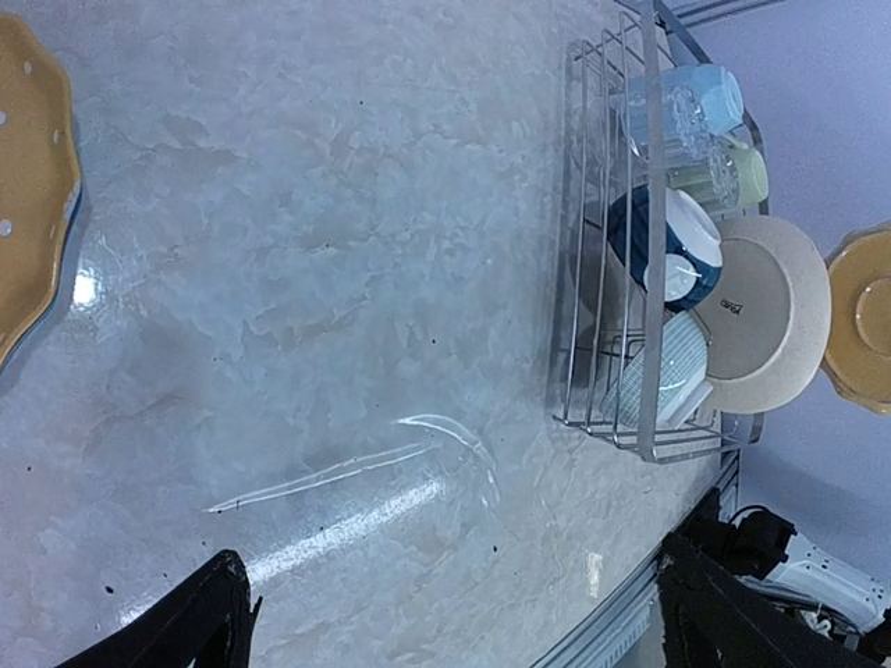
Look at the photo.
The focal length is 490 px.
Q1. Using clock directions with 12 straight ahead, is the yellow plate seen at 38,166 nearer 9 o'clock or 3 o'clock for someone behind the camera facing the same way?
A1. 9 o'clock

Q2. Which way should the yellow plate seen at 38,166 slide to reach the farther side edge of the photo, right or left?
A2. right

